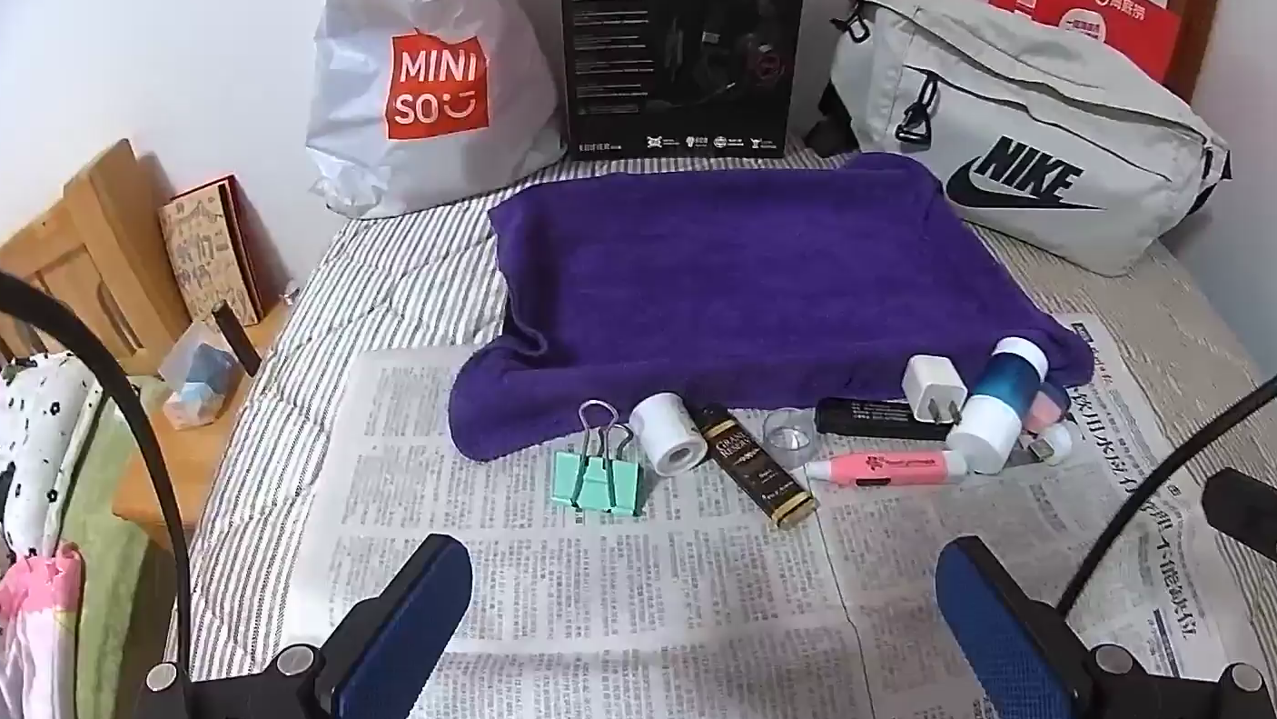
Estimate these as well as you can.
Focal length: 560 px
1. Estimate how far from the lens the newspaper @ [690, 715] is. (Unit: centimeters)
19.3 cm
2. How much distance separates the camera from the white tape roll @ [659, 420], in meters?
0.270 m
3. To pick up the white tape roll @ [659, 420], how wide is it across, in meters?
0.027 m
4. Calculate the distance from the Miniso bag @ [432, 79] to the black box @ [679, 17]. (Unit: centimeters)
21.3 cm
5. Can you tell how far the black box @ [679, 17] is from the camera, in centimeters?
40.8 cm
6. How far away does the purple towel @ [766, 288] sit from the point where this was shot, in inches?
14.8 in
